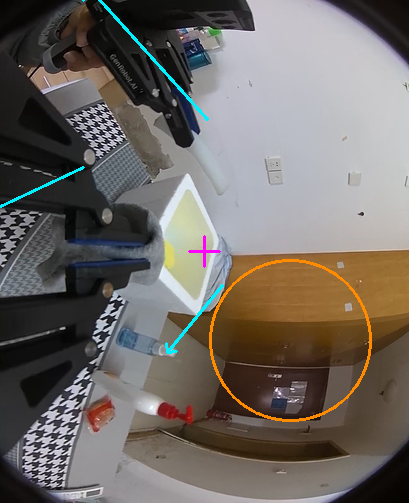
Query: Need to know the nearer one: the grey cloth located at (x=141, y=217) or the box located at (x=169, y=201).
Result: The grey cloth.
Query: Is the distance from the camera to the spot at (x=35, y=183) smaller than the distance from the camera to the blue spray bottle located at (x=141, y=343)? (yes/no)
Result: Yes.
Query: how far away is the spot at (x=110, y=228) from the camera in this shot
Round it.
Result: 3 inches.
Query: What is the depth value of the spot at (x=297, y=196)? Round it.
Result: 42 inches.
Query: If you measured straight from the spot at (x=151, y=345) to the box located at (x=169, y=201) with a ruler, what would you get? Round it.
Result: 10 inches.
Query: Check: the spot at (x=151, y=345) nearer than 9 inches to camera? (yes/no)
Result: No.
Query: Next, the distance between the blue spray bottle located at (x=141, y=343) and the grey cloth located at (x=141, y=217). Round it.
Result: 11 inches.
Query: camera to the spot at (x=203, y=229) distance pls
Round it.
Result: 15 inches.
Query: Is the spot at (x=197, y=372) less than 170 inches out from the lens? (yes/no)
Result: Yes.
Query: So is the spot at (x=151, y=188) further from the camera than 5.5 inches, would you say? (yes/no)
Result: Yes.
